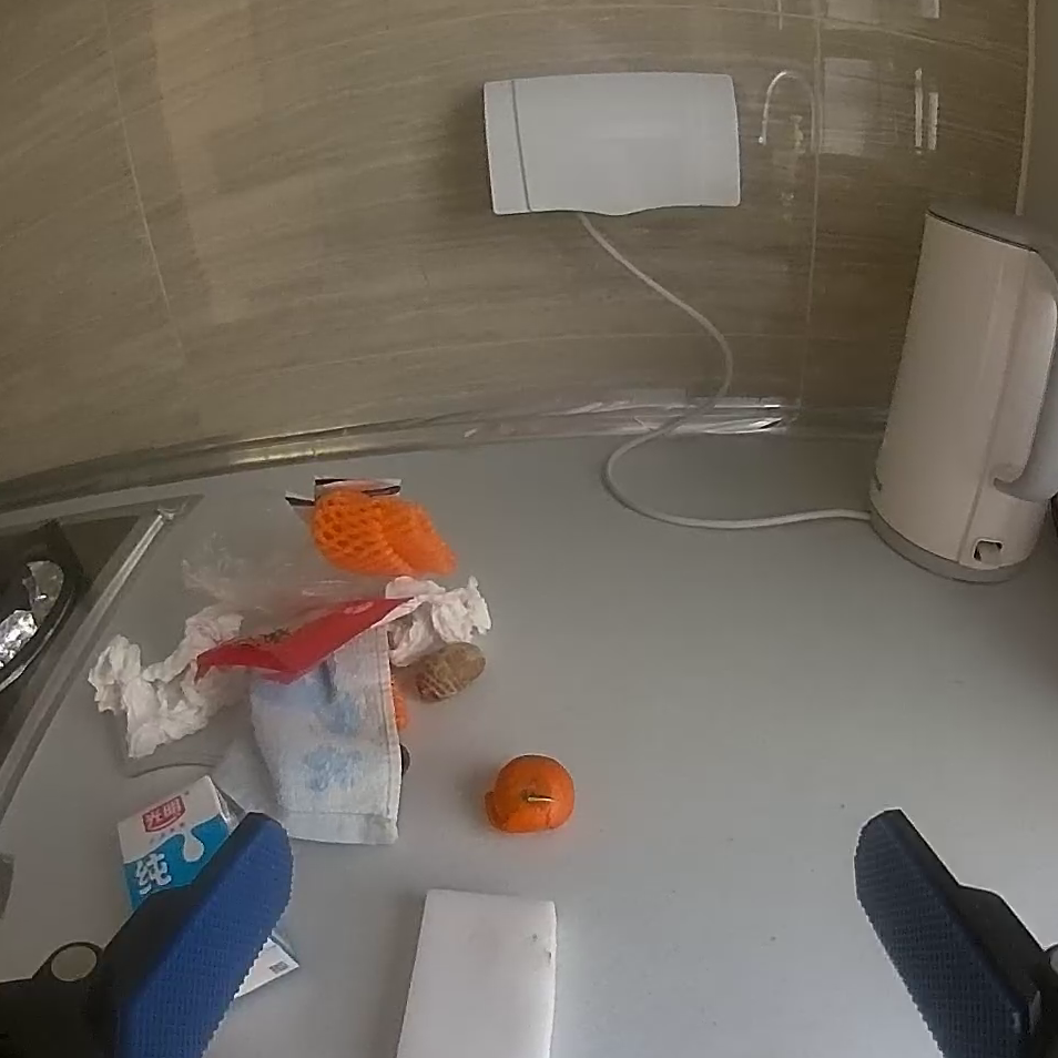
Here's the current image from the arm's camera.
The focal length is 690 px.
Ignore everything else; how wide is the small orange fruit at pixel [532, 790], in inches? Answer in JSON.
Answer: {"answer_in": 1.6}
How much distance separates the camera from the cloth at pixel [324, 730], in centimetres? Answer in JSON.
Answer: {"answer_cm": 33.1}
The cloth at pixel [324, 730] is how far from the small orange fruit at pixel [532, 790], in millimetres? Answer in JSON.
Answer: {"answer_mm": 111}
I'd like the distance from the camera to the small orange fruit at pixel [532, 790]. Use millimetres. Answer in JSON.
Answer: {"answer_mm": 316}
